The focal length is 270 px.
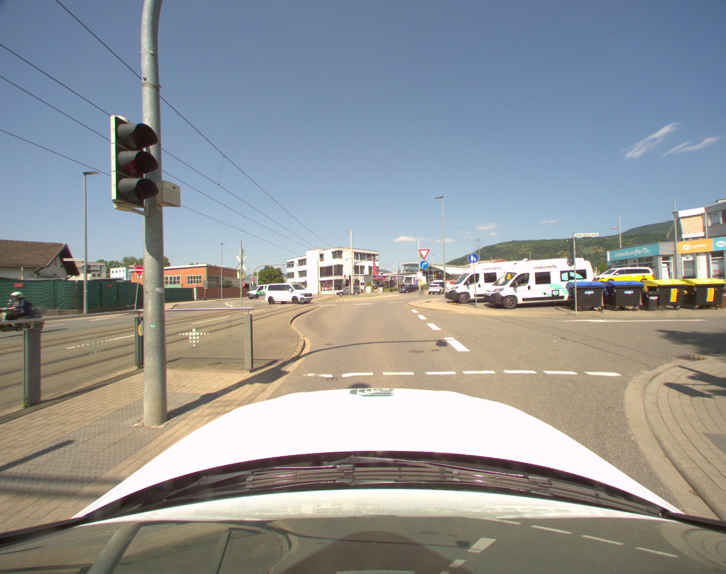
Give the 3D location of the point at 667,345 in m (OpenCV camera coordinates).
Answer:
(7.06, 1.41, 6.40)

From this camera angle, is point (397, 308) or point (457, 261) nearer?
point (457, 261)

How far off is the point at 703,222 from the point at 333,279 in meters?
65.8

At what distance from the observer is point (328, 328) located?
10.0 meters

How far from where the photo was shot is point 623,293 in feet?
42.6

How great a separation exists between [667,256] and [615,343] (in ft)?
134

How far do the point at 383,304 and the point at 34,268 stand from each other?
34.9 meters

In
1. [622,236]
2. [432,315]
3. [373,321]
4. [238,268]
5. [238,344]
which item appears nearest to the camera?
[238,344]

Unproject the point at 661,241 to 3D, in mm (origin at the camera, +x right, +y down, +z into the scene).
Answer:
(32526, -4757, 30088)

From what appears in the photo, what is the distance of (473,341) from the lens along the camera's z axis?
7093 mm

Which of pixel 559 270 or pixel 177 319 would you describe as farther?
pixel 559 270

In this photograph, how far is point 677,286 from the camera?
12.9 m

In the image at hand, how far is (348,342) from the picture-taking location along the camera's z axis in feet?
24.3

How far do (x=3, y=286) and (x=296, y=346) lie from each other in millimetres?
21281

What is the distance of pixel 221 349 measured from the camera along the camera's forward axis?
6.39 meters

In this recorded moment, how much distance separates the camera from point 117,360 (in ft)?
18.0

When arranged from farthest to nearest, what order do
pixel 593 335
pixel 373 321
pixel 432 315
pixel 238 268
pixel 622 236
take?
pixel 622 236 → pixel 238 268 → pixel 432 315 → pixel 373 321 → pixel 593 335

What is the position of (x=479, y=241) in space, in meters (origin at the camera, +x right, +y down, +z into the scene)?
(19.87, -7.74, 48.32)

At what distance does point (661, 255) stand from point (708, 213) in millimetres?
21045

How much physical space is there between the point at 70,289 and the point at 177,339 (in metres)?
16.8

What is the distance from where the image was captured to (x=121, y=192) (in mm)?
2658

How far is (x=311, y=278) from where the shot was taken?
74.1 meters

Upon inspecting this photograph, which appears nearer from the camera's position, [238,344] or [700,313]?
[238,344]
